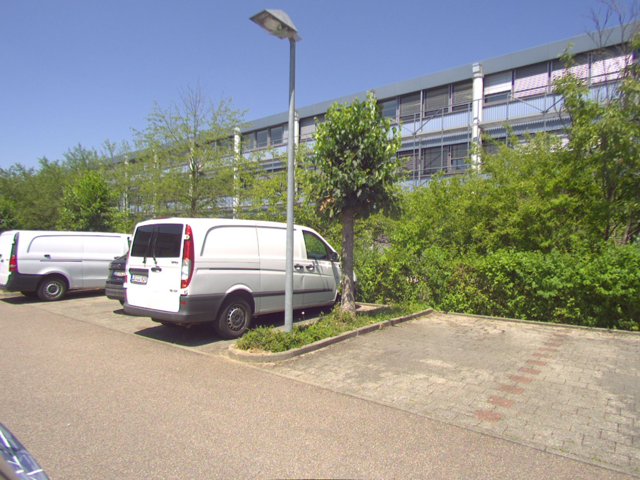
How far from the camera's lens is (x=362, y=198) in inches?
257

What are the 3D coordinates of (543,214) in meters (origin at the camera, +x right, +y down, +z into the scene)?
(4.64, -0.51, 8.30)

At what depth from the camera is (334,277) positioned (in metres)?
8.42

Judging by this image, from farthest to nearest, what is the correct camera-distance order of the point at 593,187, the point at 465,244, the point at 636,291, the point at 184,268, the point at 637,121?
the point at 465,244 → the point at 593,187 → the point at 637,121 → the point at 636,291 → the point at 184,268

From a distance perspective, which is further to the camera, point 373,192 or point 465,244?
point 465,244

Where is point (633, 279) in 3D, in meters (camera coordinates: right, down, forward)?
(5.18, 0.64, 6.62)

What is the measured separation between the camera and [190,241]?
18.6 feet

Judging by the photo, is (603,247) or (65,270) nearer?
(603,247)

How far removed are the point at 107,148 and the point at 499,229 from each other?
29.6 m

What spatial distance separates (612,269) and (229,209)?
26.4 meters

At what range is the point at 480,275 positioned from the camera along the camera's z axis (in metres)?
8.42

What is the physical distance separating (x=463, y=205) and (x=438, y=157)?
16567 mm

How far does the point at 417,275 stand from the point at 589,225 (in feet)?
11.7

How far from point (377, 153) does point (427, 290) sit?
3915 mm

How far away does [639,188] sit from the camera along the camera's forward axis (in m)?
8.40

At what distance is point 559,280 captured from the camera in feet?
24.0

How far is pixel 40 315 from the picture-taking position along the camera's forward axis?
8736 millimetres

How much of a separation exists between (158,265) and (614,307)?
766 cm

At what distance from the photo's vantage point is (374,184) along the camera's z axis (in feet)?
21.2

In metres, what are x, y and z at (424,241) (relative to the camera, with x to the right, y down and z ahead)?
(2.73, 0.05, 10.46)

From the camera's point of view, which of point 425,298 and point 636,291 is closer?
point 636,291

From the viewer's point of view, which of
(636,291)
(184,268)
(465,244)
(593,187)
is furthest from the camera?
(465,244)

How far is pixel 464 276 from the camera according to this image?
8.73 metres
